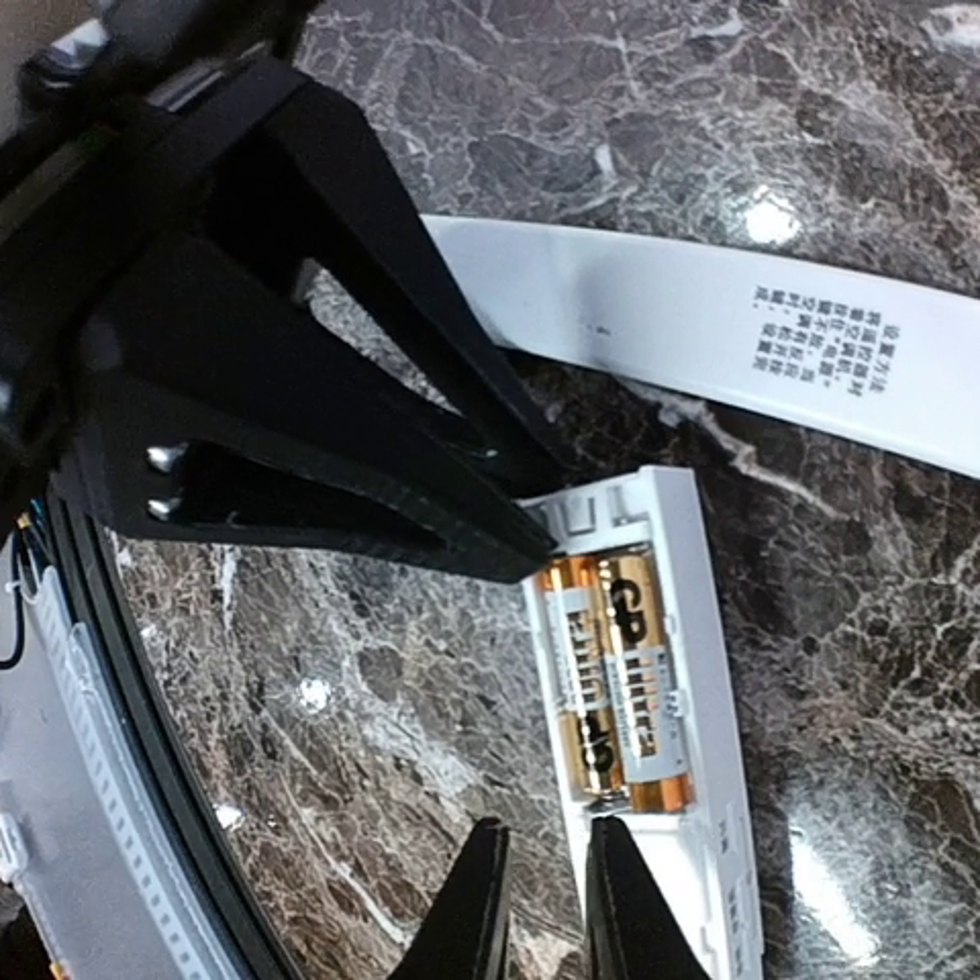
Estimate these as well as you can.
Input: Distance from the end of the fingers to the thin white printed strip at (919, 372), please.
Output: The Euclidean distance from the gripper fingertips to the thin white printed strip at (919, 372) is 94 millimetres.
